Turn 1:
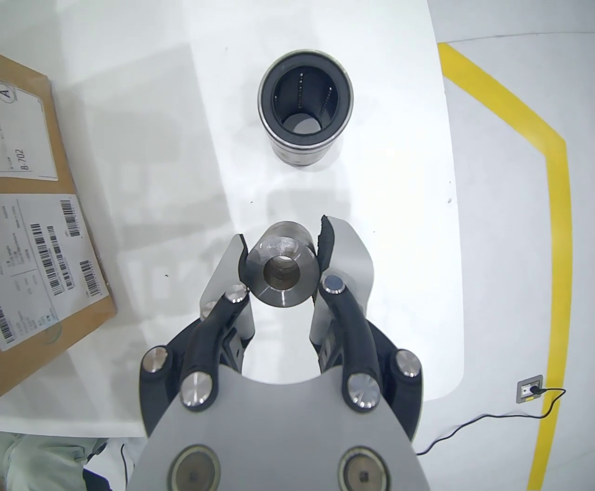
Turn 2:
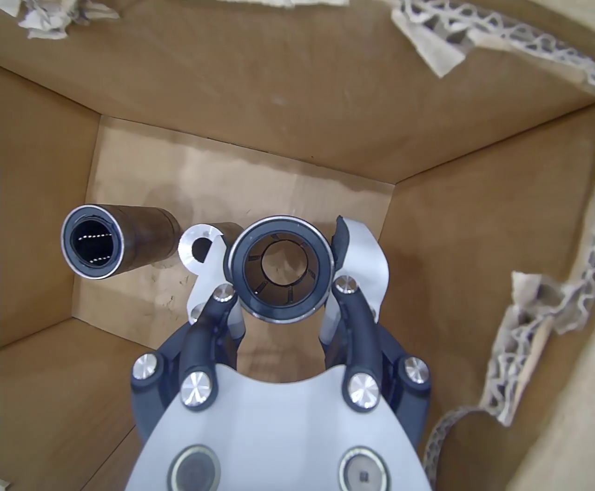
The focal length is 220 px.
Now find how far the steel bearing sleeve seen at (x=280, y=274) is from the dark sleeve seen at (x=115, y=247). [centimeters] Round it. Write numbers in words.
Twelve centimetres.
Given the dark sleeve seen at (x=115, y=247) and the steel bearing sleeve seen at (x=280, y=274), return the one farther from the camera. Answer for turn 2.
The steel bearing sleeve.
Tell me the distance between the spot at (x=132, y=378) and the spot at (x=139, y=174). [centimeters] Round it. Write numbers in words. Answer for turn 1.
Twenty-two centimetres.
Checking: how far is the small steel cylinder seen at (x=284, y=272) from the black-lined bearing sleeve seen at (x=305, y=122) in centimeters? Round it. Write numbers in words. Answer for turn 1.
Fourteen centimetres.
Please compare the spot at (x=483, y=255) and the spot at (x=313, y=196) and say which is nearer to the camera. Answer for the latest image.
The spot at (x=483, y=255).
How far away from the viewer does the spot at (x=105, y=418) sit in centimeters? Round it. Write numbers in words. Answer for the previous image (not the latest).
Twenty-four centimetres.
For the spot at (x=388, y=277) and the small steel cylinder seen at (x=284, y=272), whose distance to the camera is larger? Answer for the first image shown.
The spot at (x=388, y=277).
